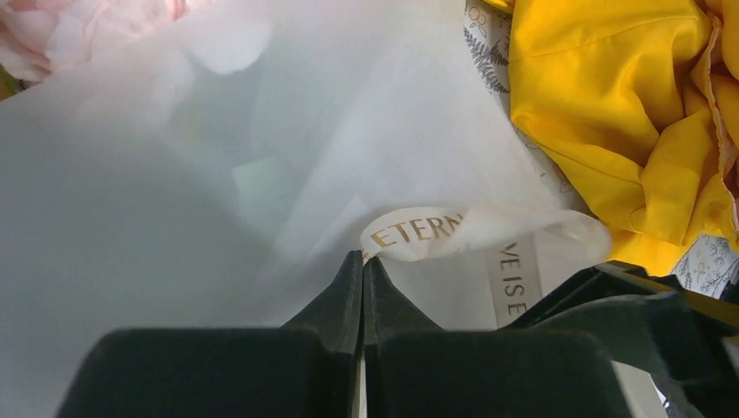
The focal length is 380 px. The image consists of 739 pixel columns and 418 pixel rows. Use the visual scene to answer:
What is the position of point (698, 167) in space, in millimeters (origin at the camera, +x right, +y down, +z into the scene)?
(205, -28, 232)

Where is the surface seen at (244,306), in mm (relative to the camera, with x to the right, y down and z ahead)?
(-56, 41, 165)

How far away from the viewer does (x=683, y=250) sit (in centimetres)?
29.6

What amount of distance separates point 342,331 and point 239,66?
13.7 cm

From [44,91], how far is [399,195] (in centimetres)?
15.8

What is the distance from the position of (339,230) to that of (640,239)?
21.9 cm

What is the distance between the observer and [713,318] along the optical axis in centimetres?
10.5

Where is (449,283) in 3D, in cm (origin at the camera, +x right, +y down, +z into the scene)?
(4.0, 3.6, 19.3)

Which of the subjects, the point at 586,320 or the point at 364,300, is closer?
the point at 364,300

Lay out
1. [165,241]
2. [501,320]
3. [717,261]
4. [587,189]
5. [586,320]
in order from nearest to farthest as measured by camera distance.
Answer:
[586,320] < [165,241] < [501,320] < [587,189] < [717,261]

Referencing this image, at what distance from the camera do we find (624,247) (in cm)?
25.8

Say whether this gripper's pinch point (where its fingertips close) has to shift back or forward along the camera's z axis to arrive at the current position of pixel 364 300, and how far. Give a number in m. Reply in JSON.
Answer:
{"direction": "back", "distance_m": 0.049}

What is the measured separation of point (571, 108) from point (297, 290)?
197mm

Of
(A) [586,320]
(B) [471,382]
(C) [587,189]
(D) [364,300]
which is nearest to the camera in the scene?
(B) [471,382]

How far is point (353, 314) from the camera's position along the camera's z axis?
0.087 metres

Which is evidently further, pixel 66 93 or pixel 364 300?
pixel 66 93

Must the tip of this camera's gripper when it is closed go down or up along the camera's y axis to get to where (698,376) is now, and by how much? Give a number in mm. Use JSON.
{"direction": "down", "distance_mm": 24}

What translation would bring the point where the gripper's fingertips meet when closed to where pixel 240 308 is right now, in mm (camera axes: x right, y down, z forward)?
(-55, 24, 15)

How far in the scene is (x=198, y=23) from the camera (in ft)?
0.500

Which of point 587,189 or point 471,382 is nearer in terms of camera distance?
point 471,382

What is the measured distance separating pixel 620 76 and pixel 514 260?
0.131 metres

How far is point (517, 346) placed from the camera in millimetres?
33

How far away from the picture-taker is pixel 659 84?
0.230 m

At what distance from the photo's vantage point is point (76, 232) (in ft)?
0.469

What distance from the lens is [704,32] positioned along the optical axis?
0.231 m

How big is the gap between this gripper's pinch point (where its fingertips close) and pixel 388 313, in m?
0.063

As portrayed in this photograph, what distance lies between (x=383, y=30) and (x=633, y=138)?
0.179m
